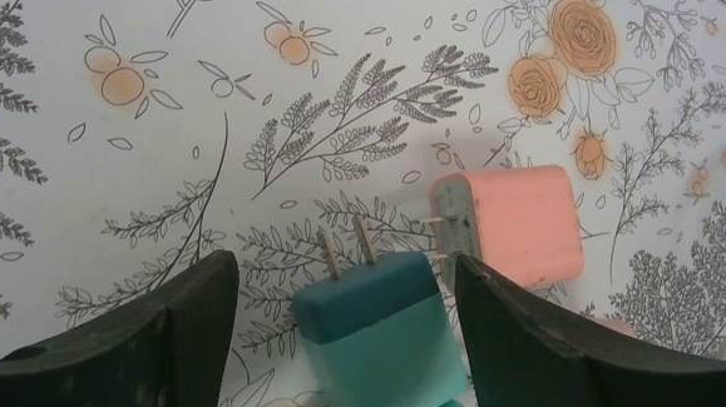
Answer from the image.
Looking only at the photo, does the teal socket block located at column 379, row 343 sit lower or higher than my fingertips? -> lower
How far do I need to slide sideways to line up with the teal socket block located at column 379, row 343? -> 0.4 inches right
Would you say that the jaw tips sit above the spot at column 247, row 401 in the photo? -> yes
